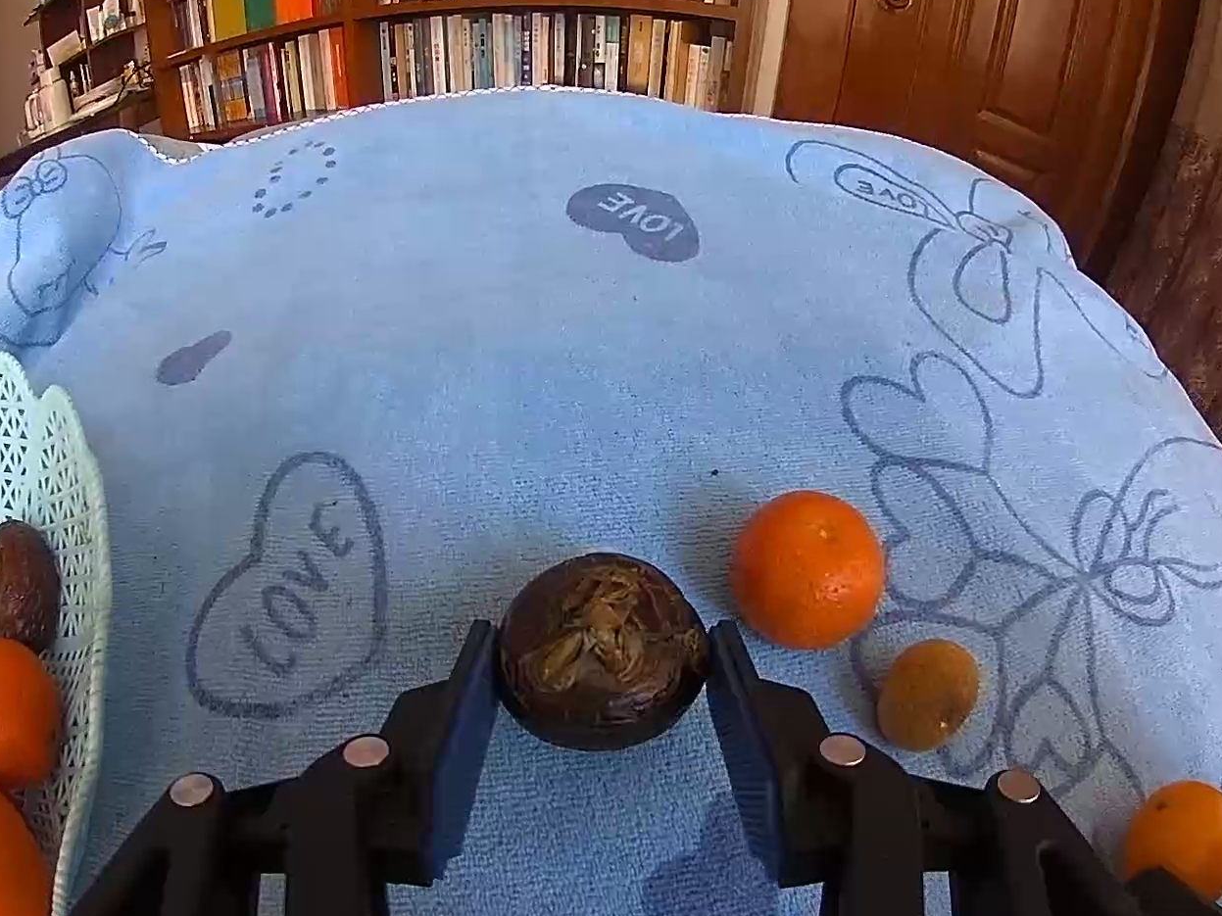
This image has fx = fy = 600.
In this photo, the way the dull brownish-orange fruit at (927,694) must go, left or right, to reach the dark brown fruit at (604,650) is left.
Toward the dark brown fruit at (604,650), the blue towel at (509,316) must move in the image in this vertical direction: down.
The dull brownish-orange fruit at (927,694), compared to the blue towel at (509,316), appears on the right side in the image.
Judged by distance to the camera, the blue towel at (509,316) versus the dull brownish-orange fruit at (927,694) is farther.
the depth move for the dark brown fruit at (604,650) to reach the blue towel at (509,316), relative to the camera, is farther
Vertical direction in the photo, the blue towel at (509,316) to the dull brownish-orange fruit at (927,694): down.
